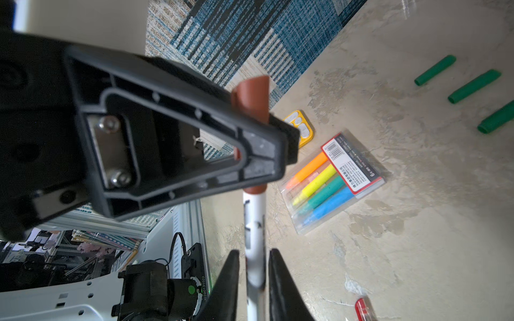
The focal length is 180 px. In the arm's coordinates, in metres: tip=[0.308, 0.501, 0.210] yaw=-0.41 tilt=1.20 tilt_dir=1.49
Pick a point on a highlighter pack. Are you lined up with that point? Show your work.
Highlighter pack: pixel (334, 177)
Going straight down, the gripper lands at: (359, 282)
Offset right in the image: about 0.007 m, ignoring height (the point only appears left of the landing spot because of the viewpoint)
Offset up in the image: about 0.124 m
Image right, in the arm's axes = (cos(yaw), sin(yaw)) = (cos(-0.41), sin(-0.41)) = (0.917, -0.399)
Image up, in the arm's axes = (-sin(yaw), cos(yaw)) = (0.399, 0.917)
Move = offset right * image right + offset up * image up = 0.007 * (0.917, -0.399) + 0.124 * (0.399, 0.917) = (0.056, 0.111) m
Goal = tip + move = (0.308, 0.501) + (0.056, 0.111) = (0.364, 0.612) m
Length of the move = sqrt(0.056^2 + 0.111^2) = 0.124 m
Lined up (within 0.02 m)? 0.124 >= 0.02, so no
